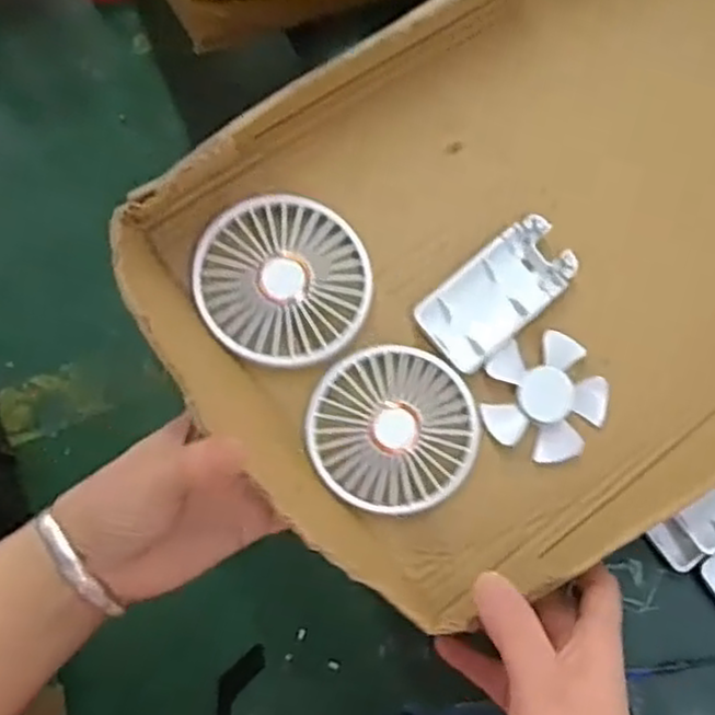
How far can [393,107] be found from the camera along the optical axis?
1.525ft

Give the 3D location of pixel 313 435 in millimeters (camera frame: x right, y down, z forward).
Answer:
(-17, 40, 421)

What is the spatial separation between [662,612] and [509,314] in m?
0.187

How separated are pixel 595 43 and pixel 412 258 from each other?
0.177 meters

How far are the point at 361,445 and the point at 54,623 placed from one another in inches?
6.54

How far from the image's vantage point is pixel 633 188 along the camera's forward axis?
471mm

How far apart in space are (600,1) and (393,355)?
254 millimetres

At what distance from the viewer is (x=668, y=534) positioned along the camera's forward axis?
41.0 cm

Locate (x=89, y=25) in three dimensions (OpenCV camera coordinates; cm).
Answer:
(-45.8, -60.7, 166.2)

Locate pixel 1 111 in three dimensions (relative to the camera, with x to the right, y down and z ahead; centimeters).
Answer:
(-60.4, -43.9, 165.8)

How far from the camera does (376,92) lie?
18.26 inches

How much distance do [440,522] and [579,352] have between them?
0.405ft

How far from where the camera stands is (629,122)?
0.474 m

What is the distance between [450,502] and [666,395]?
0.464 ft

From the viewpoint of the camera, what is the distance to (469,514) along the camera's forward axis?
0.424 metres

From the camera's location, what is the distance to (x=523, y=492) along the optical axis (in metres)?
0.427

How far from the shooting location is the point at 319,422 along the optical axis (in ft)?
1.392

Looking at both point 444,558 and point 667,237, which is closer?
point 444,558

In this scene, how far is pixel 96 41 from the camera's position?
1.665 m
